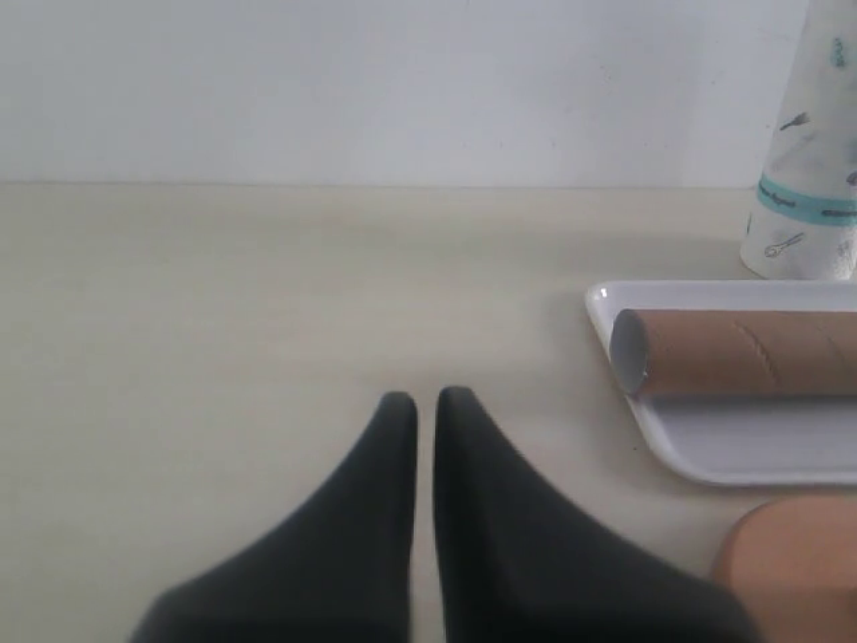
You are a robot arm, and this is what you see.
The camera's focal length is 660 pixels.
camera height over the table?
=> About 27.3 cm.
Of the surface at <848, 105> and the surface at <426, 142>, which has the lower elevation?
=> The surface at <426, 142>.
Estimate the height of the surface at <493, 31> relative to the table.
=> About 15.3 cm.
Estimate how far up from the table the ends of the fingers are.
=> About 18.2 cm.
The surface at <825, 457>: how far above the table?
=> About 0.0 cm.
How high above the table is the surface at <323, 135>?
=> About 5.5 cm.
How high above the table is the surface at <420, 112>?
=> About 7.9 cm.
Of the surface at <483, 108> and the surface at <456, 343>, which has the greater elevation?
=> The surface at <483, 108>.
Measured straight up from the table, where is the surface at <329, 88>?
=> About 10.0 cm.
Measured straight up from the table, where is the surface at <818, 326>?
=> About 5.1 cm.
